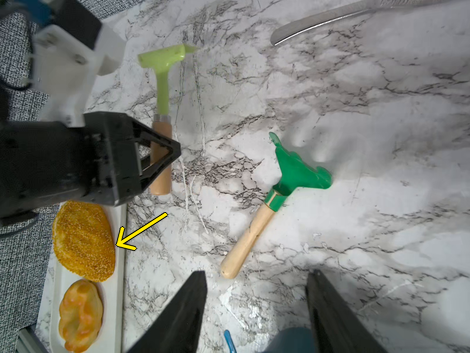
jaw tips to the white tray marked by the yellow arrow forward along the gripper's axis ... 18.4 cm
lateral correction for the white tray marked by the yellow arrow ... left
